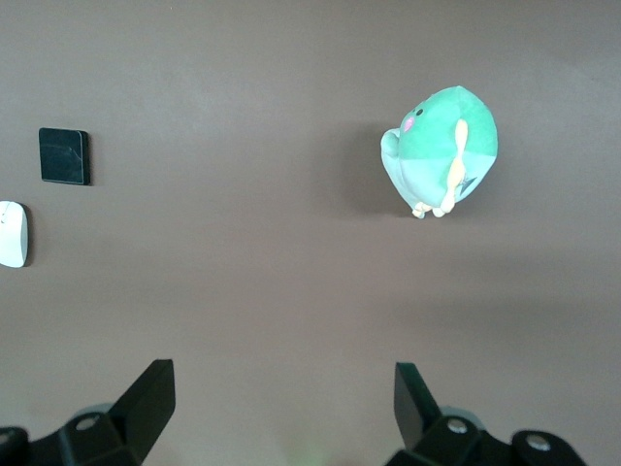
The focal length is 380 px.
please estimate depth for the spot at (341, 48)
Round it.
~54 centimeters
How far does the spot at (265, 204) lie from the point of view of this shot? Round it.
~59 centimeters
Is there a green dinosaur plush in this image?
yes
